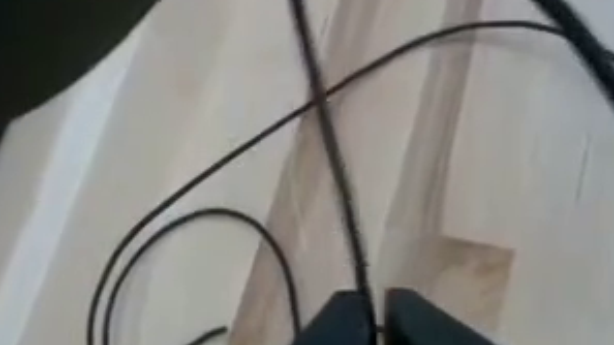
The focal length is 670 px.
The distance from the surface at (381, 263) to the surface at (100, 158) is 130 millimeters.
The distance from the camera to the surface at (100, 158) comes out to 281 millimeters.
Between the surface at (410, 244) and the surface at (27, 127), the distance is 183 millimeters.
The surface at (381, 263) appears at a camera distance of 226 millimeters.
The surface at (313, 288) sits 230 millimeters from the camera.
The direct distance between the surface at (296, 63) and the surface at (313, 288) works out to 93 millimeters.
